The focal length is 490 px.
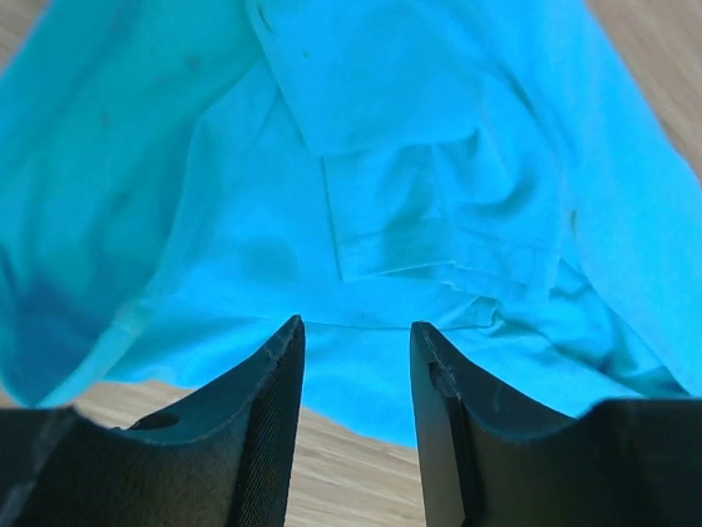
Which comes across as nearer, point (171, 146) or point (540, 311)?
point (171, 146)

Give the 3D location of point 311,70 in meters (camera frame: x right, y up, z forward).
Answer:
(-0.015, 0.076, 0.194)

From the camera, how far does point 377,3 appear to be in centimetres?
18.9

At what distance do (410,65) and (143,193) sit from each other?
0.119 metres

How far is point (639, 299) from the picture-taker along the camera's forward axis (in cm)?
27.8

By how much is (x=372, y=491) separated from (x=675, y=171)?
0.252 metres

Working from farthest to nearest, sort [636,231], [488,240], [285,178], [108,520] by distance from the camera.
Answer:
[636,231]
[488,240]
[285,178]
[108,520]

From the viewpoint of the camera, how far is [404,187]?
22.0 cm

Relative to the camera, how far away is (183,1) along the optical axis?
0.181 m

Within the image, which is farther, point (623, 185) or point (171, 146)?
point (623, 185)

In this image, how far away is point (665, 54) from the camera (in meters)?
0.245

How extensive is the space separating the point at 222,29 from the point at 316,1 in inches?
1.46

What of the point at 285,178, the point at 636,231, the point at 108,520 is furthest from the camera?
the point at 636,231

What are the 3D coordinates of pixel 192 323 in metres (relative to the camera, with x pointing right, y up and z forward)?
(-0.070, -0.026, 0.220)

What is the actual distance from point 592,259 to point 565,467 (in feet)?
0.795

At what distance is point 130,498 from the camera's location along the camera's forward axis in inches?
1.78

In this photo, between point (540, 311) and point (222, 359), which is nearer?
point (222, 359)

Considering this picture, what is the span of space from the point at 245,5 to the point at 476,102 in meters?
0.098

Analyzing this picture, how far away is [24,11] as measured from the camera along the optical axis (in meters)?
0.171

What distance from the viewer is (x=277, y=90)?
0.657 ft

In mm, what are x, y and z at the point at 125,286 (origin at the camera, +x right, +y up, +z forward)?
(-95, -10, 211)

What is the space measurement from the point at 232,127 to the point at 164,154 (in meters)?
0.029

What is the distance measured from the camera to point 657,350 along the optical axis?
0.982 ft
